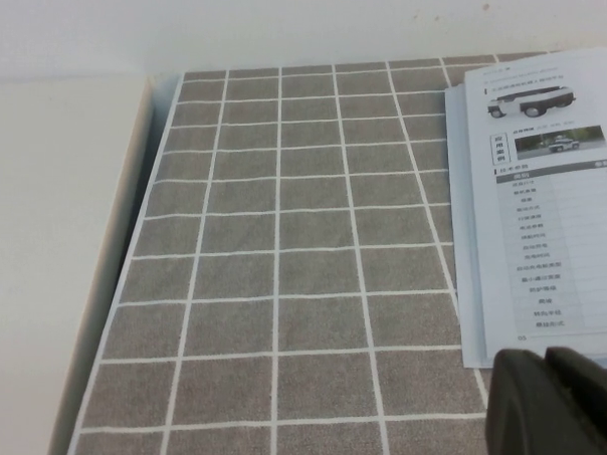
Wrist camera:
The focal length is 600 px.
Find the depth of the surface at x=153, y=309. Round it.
About 33 cm.
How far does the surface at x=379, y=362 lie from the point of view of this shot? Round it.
About 30 cm.
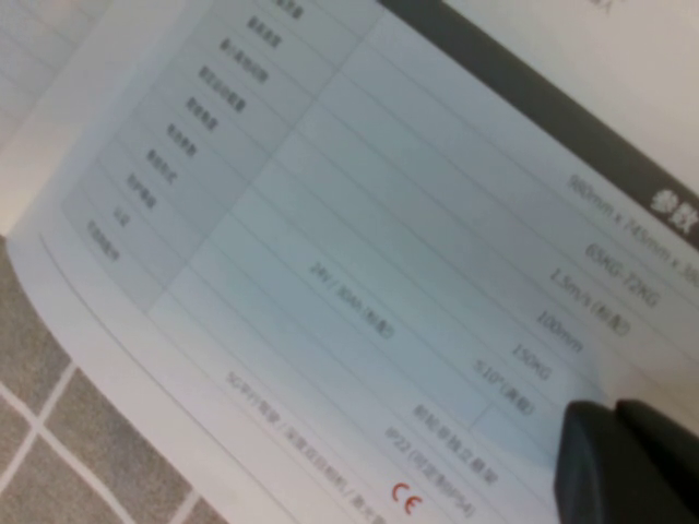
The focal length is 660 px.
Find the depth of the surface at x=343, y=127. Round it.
About 14 cm.
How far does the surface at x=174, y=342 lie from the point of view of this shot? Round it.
About 14 cm.
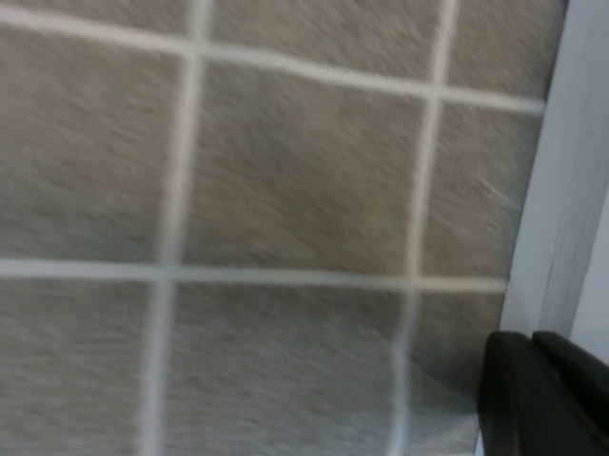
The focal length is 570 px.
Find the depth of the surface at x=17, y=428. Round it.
About 10 cm.
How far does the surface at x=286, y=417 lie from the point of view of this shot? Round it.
About 11 cm.
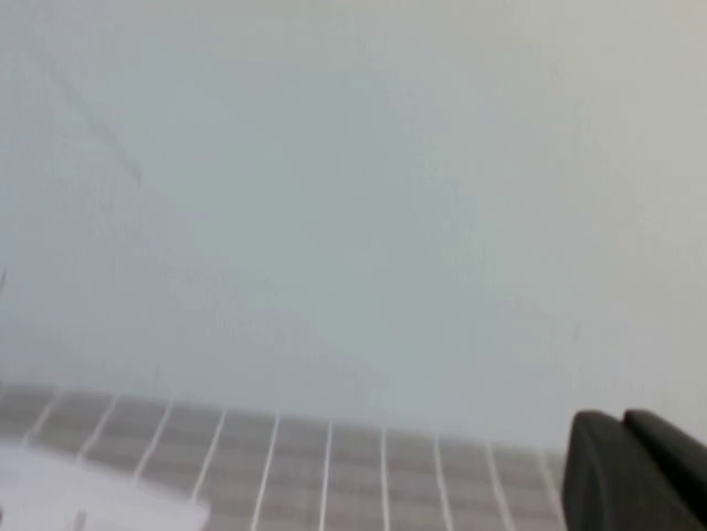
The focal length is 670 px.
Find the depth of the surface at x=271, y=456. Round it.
About 49 cm.
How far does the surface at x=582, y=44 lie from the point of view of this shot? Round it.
About 43 cm.
